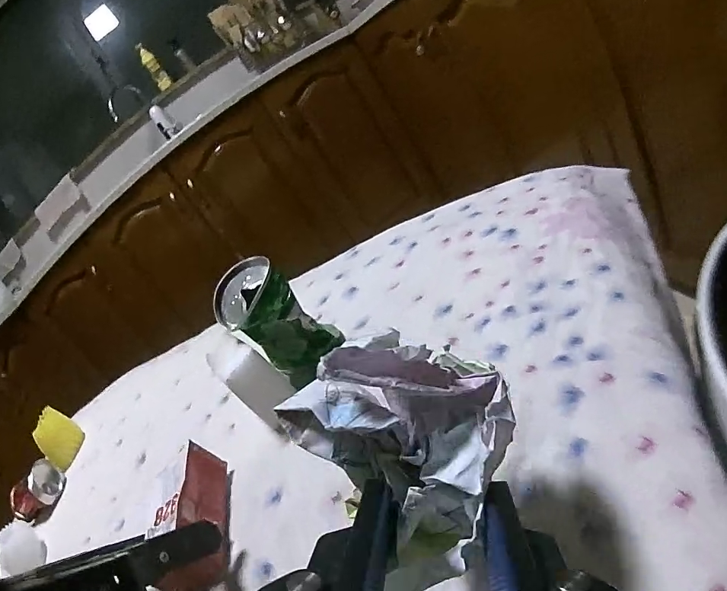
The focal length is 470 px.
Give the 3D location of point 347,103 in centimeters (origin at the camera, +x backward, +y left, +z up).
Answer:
(-142.7, 6.7, 62.2)

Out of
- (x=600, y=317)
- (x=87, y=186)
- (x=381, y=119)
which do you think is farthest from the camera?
(x=87, y=186)

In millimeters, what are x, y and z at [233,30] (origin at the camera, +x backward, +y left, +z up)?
(-1551, 525, 1028)

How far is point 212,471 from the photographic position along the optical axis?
0.872 feet

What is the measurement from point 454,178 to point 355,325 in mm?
1206

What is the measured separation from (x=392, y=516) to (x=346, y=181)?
57.67 inches

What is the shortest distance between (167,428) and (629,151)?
30.73 inches

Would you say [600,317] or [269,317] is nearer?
[600,317]

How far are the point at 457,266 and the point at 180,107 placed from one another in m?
1.777

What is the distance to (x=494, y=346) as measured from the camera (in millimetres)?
235

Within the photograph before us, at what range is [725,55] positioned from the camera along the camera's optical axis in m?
0.389

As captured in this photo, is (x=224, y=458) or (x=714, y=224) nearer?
(x=224, y=458)

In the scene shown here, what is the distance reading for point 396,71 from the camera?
1.285 metres

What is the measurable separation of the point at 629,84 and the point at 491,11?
0.313 m

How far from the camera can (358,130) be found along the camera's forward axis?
1464 mm

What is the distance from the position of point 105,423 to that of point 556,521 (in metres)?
0.585

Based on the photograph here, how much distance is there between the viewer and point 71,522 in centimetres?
39.9

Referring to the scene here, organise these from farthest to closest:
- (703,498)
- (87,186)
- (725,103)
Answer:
(87,186) → (725,103) → (703,498)

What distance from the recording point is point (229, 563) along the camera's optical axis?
0.718ft

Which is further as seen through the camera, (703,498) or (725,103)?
(725,103)

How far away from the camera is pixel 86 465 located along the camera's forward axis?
481 mm

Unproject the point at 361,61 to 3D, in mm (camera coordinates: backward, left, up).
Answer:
(-1392, 28, 765)

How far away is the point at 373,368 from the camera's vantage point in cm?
12.1
